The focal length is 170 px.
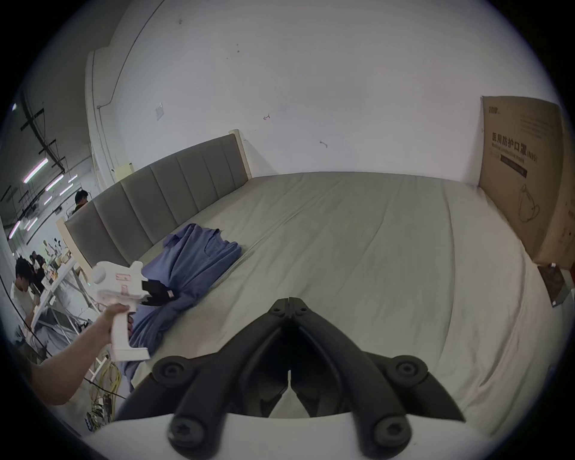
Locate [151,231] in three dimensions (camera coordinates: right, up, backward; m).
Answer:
(-0.655, -0.003, -0.649)

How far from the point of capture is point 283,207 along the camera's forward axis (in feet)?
2.153

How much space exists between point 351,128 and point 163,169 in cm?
98.9

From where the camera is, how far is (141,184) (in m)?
0.577

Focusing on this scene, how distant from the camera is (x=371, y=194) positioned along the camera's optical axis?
0.596 metres

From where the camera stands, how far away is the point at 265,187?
0.930 metres

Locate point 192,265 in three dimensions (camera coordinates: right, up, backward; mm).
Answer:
(-279, -104, -447)

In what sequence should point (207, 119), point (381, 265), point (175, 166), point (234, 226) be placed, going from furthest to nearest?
1. point (207, 119)
2. point (175, 166)
3. point (234, 226)
4. point (381, 265)

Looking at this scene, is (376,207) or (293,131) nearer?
(376,207)

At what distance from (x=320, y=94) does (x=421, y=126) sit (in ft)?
1.801

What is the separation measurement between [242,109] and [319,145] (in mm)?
600

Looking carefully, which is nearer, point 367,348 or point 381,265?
point 367,348

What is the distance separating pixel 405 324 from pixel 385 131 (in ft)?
2.826

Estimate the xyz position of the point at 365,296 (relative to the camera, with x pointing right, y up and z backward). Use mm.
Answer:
(145, -123, -281)

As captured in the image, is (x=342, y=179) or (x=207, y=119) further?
(x=207, y=119)

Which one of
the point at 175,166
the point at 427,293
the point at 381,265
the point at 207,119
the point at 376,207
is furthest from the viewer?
the point at 207,119

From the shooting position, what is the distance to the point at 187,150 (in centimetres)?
76.7

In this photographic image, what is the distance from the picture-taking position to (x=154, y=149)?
174.3 cm

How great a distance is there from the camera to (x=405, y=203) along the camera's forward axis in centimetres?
49.5

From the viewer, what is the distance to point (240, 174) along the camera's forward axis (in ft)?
3.722

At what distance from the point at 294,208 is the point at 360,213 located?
0.788ft

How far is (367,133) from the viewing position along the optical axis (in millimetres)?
729

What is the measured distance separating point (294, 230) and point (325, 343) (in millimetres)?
452
